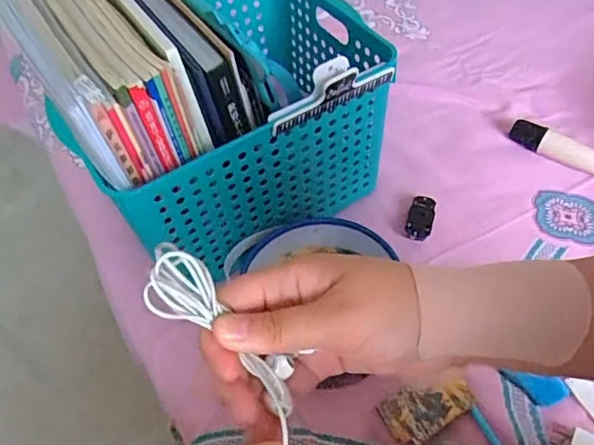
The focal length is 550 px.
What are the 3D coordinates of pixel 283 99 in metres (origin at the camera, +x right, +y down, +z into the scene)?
(-0.015, -0.136, 0.608)

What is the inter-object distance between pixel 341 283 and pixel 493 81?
2.412 feet

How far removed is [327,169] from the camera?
0.644 meters

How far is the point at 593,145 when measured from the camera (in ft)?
2.515

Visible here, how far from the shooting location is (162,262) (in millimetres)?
245

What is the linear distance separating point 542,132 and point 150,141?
1.790 ft

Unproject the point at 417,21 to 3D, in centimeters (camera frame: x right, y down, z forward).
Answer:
(21.4, -35.9, 97.7)

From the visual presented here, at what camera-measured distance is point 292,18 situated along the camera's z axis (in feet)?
2.424

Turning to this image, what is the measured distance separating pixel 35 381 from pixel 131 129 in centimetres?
90.0

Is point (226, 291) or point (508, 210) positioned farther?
point (508, 210)

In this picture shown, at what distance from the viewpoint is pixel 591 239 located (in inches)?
26.95

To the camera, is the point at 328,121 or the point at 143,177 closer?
the point at 143,177

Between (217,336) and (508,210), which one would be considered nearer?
(217,336)

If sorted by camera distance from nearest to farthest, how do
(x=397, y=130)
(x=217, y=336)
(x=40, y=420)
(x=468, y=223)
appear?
(x=217, y=336)
(x=468, y=223)
(x=397, y=130)
(x=40, y=420)

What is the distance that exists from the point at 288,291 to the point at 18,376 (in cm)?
111.7

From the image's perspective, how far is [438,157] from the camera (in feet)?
2.522

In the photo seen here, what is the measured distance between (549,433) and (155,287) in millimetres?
464

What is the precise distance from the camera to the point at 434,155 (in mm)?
769

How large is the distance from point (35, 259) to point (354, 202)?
125.7 cm

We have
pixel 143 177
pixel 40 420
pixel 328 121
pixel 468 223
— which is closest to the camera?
pixel 143 177

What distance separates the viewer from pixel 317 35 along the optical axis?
2.320 ft

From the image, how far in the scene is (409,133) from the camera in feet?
2.619

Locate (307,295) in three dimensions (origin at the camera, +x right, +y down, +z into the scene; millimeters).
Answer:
(5, 34, 261)
